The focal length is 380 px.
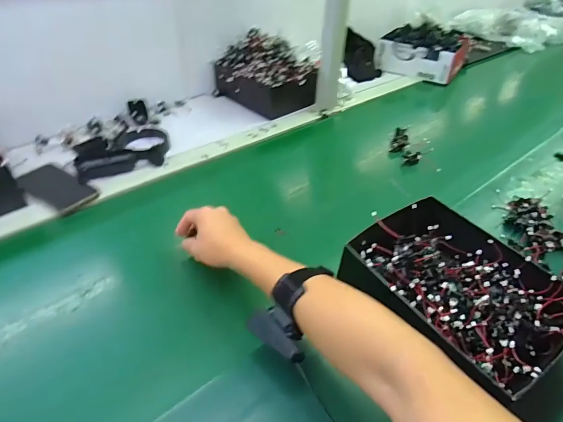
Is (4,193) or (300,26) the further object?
(300,26)

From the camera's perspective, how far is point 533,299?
1.509 ft

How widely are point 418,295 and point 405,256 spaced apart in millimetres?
51

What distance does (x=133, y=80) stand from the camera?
1034mm

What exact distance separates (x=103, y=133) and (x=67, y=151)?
8.2 cm

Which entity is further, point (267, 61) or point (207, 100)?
point (207, 100)

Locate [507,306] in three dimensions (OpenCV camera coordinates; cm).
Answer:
(25.4, 10.8, 42.9)

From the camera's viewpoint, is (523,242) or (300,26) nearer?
(523,242)

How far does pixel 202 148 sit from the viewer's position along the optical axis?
2.661 feet

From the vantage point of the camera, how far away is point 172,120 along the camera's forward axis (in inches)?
35.75

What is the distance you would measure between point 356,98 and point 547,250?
0.61 m

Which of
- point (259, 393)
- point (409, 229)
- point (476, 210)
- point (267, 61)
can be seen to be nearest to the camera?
point (259, 393)

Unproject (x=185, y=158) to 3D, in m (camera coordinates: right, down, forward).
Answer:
(-0.198, -0.109, 0.786)

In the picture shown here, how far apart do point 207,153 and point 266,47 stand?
0.34m

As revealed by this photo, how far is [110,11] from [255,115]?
1.421 ft

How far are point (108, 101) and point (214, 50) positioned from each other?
1.131 ft

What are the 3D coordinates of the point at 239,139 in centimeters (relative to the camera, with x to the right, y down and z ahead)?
(-9.2, -15.8, 84.4)

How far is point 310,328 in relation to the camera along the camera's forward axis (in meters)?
0.38

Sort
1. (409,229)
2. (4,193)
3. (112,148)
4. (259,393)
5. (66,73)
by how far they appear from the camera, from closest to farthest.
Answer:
(259,393) < (409,229) < (4,193) < (112,148) < (66,73)

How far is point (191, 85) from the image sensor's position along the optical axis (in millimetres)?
1005

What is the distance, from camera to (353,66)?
3.875 ft

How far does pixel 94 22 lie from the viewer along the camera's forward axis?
0.94 m

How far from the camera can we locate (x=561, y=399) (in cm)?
42.0
